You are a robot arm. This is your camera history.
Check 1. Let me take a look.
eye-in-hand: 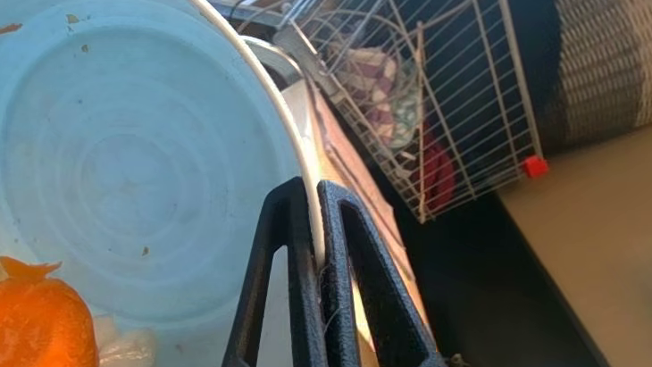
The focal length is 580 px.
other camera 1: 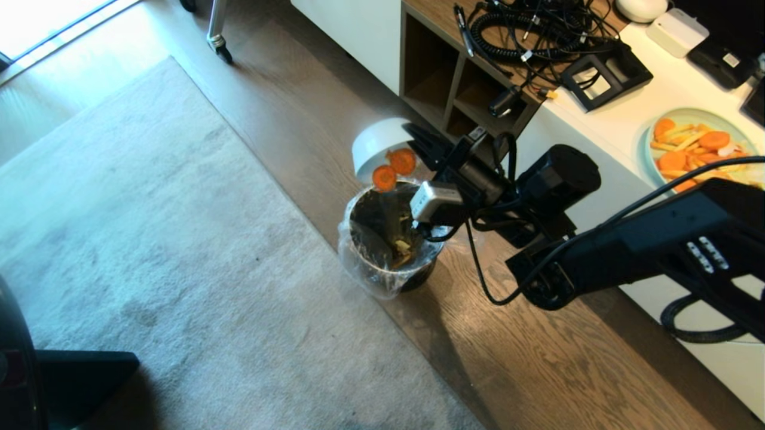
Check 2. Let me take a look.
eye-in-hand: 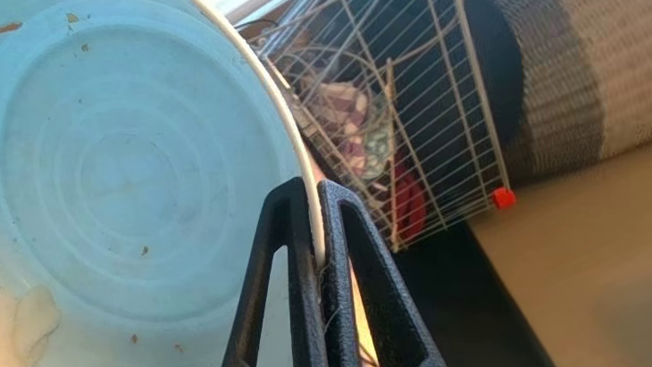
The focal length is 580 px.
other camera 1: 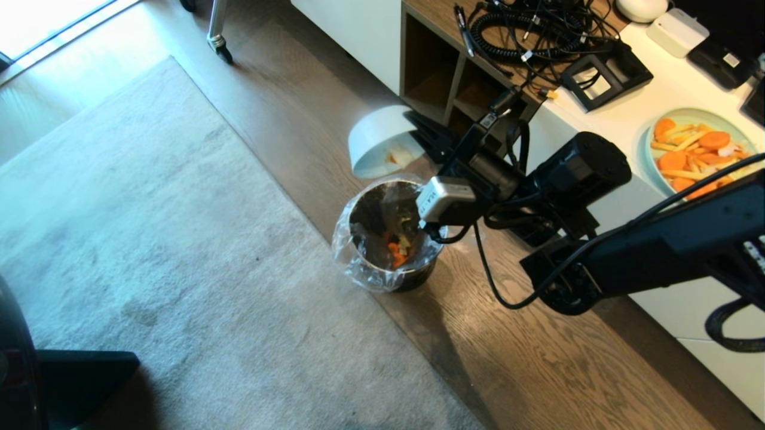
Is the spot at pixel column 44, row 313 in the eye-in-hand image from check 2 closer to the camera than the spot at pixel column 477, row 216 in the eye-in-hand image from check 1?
Yep
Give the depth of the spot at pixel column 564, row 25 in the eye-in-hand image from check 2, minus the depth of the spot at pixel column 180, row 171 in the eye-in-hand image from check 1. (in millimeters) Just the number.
868
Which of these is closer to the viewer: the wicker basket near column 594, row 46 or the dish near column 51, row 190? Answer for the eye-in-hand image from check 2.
dish
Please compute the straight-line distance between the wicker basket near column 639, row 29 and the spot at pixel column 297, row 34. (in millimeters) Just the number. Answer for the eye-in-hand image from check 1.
551
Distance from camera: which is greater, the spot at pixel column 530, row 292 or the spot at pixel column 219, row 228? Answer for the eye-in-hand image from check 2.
spot at pixel column 530, row 292
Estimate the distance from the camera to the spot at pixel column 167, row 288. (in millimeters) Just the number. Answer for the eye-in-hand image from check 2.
174
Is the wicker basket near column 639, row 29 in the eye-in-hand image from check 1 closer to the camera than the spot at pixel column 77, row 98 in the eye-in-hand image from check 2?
Nope
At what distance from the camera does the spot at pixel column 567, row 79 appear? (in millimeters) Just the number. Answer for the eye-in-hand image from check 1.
1020
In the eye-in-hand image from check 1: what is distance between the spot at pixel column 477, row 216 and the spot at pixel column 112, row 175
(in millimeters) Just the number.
1066
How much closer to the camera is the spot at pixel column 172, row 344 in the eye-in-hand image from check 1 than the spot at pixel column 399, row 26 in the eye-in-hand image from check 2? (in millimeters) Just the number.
802
